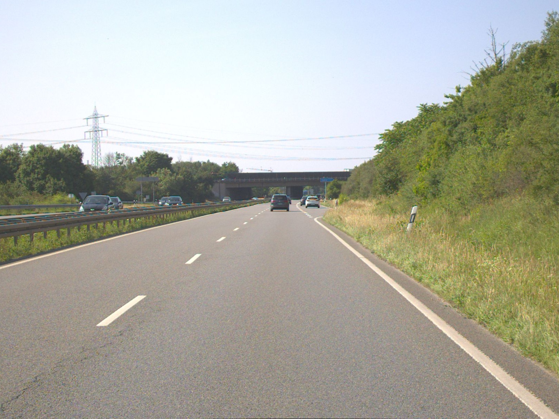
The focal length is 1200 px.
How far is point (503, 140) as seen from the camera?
4161 cm

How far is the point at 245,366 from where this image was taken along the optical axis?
34.2ft

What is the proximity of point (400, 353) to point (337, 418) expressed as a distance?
10.8 ft

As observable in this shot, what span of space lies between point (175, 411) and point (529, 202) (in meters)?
25.8

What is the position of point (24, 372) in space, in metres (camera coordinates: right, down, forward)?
(-2.12, 1.34, 9.98)

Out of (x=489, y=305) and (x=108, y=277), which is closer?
(x=489, y=305)

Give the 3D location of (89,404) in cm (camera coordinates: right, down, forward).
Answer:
(-134, 136, 847)

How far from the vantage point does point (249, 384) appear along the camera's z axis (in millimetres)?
9413

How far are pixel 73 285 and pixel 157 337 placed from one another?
7075mm

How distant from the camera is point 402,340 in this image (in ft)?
39.6

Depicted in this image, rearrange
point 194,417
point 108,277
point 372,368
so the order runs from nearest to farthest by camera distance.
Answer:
point 194,417 → point 372,368 → point 108,277

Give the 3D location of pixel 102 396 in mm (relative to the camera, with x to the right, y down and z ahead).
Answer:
(-1298, 1364, 8827)

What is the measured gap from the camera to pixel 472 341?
39.6ft

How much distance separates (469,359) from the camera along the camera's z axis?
10.8m

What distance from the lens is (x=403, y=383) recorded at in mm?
9492

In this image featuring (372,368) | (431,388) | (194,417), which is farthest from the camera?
(372,368)

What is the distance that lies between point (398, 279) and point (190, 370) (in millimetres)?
10633

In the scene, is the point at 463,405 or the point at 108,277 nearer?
the point at 463,405

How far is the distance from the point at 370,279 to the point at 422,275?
1.09 m

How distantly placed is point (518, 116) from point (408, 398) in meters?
33.8

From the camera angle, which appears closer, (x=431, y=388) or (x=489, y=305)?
(x=431, y=388)

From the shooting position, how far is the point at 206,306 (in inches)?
616

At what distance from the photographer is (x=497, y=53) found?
53819 millimetres
